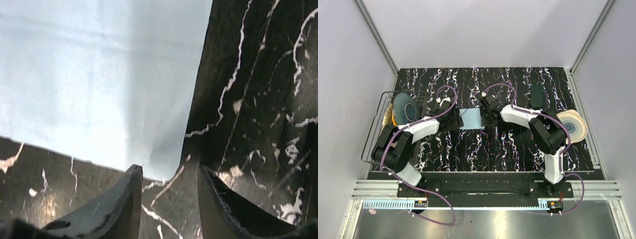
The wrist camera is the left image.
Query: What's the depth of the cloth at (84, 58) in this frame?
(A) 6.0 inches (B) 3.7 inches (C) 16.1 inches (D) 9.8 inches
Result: A
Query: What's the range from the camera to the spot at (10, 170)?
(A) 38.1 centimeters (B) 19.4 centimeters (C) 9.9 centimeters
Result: B
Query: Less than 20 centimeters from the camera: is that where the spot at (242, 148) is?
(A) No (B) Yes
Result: B
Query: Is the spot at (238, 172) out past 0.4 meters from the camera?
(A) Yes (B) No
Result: B
